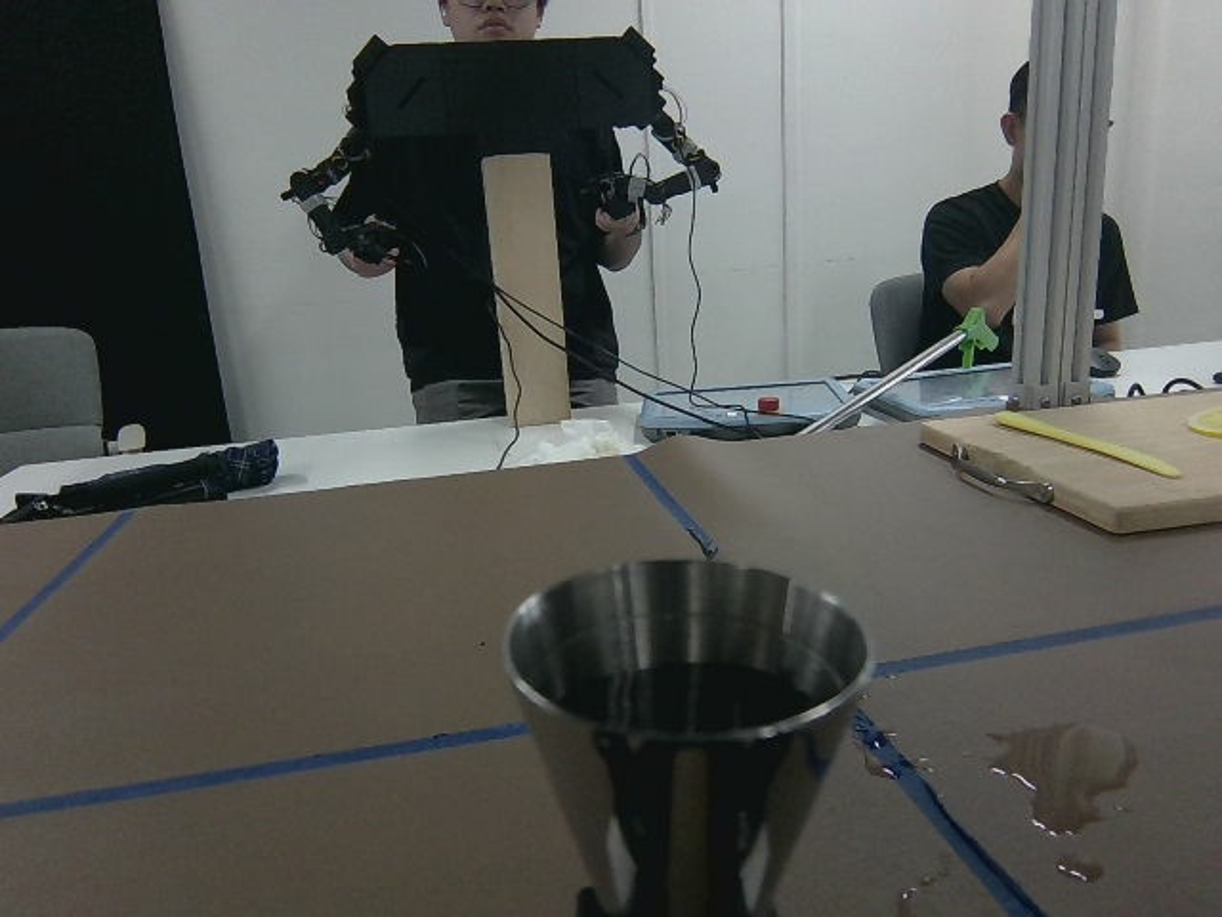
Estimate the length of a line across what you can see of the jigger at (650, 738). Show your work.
Actual span: about 6.1 cm
Edges: (535, 738), (839, 738)
Span in pixels = 839 - 535 = 304 px
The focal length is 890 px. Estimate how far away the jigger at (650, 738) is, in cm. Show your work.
Distance = focal length * actual span / span in pixels = 890 * 6.1 / 304 = 17.9 cm
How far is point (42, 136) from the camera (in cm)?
212.3
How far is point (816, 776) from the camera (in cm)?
17.7
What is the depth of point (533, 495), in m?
0.677
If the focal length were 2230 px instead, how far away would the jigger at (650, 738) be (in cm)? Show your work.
Distance = focal length * actual span / span in pixels = 2230 * 6.1 / 304 = 44.7 cm
